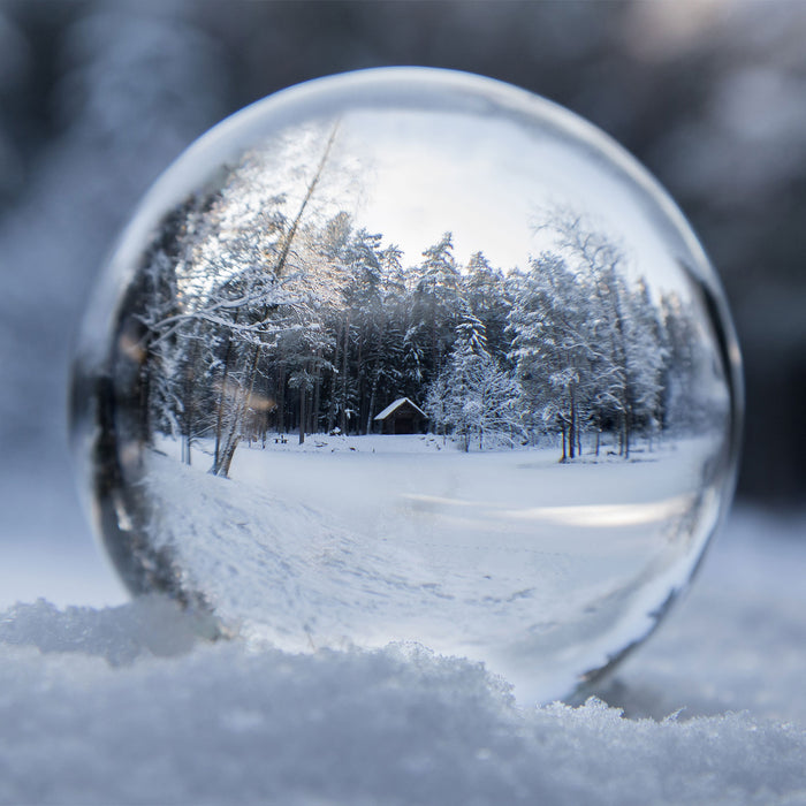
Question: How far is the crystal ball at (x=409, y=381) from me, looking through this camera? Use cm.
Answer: Approximately 13.4 centimetres.

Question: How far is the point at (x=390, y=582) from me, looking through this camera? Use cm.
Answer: Approximately 13.2 centimetres.

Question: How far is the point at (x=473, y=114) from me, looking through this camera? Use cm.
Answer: Approximately 14.3 centimetres.

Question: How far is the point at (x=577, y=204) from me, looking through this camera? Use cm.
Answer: Approximately 14.0 centimetres.

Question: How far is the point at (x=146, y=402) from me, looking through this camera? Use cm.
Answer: Approximately 13.9 centimetres.

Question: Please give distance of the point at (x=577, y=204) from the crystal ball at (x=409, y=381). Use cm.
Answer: 3.0 centimetres or so.

